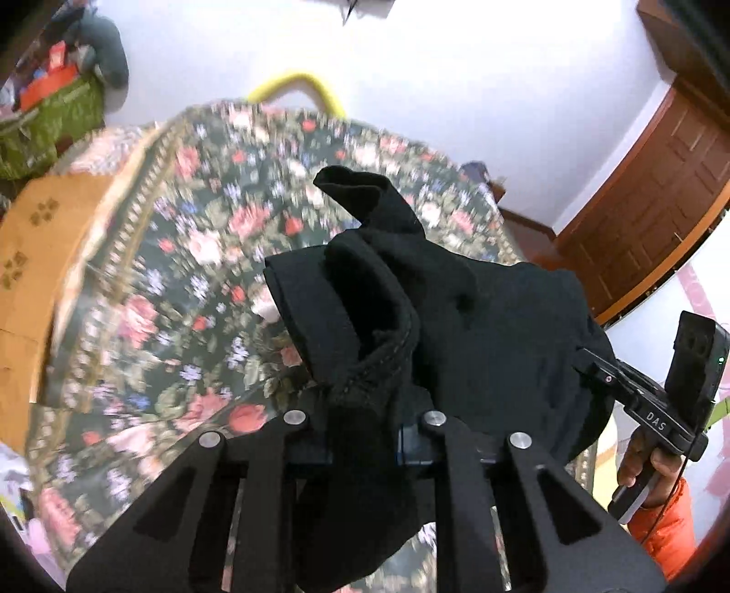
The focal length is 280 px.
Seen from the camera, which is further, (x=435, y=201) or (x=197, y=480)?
(x=435, y=201)

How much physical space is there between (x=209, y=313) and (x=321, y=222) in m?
0.193

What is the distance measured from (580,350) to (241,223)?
42.5 centimetres

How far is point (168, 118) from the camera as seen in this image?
860 millimetres

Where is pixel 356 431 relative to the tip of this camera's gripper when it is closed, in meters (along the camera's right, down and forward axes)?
(-0.003, 0.006, -0.054)

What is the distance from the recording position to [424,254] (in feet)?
0.532

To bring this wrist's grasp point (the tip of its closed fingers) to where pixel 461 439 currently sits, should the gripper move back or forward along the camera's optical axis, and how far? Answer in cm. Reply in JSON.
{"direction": "back", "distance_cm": 6.3}

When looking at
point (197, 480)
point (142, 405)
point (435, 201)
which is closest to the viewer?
point (197, 480)

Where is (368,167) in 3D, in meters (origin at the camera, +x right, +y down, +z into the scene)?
(0.004, -0.245, 0.502)

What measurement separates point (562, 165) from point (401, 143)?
165.5 cm

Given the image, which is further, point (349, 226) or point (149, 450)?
point (349, 226)

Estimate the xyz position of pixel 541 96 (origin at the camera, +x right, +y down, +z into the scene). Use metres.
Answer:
(0.952, -1.079, 1.009)

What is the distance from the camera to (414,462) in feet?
0.214

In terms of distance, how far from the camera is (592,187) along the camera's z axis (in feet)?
5.058

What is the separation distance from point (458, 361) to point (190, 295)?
30.7 cm

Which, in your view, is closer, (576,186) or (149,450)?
(149,450)

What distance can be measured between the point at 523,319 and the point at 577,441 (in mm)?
108

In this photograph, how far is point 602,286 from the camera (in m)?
1.499

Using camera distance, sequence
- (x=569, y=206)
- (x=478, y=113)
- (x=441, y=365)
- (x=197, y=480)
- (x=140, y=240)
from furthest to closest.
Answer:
(x=569, y=206)
(x=478, y=113)
(x=140, y=240)
(x=441, y=365)
(x=197, y=480)

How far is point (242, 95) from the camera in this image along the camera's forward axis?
0.905m

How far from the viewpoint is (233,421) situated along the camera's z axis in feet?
0.573

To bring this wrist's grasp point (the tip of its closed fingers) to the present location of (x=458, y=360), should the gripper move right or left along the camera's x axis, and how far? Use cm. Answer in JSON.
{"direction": "right", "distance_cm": 4.9}

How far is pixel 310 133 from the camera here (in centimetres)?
45.6

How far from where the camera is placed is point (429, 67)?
919mm

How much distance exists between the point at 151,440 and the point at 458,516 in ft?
0.772

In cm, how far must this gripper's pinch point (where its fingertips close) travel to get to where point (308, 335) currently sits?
3.2

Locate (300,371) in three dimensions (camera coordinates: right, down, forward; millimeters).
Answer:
(-50, 57, 202)
